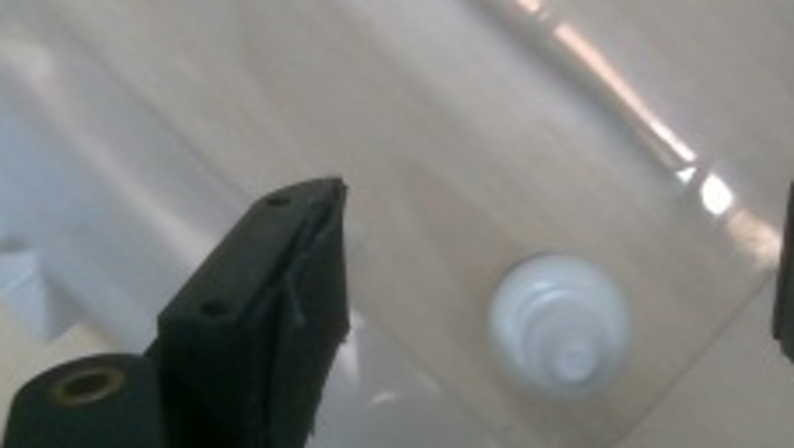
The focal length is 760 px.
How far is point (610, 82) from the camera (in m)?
0.218
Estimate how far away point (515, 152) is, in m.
0.218
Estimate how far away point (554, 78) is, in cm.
21.8
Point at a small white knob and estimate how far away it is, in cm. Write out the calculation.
Position in the image: (557, 313)
Opposite edges: (491, 327), (627, 327)
Apparent size = 627 − 491 = 136 px
Physical size ≈ 3.8 cm
Distance from the camera = focal length × physical size ÷ apparent size = 760 × 3.8 ÷ 136 = 21.2 cm
